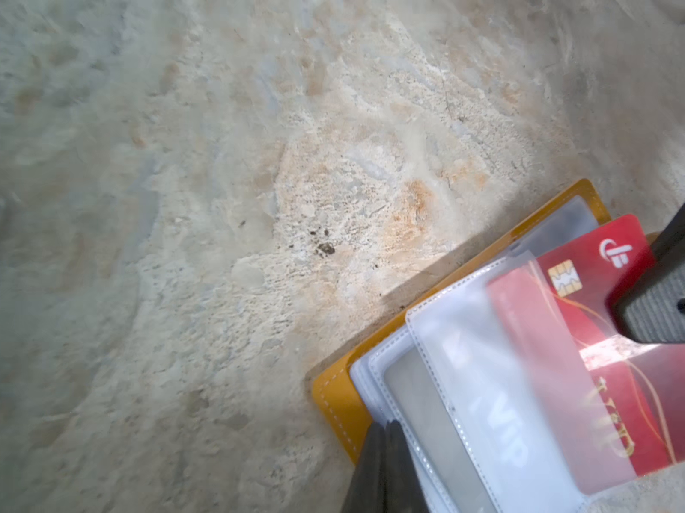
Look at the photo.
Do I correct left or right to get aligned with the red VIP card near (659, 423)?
Should be right.
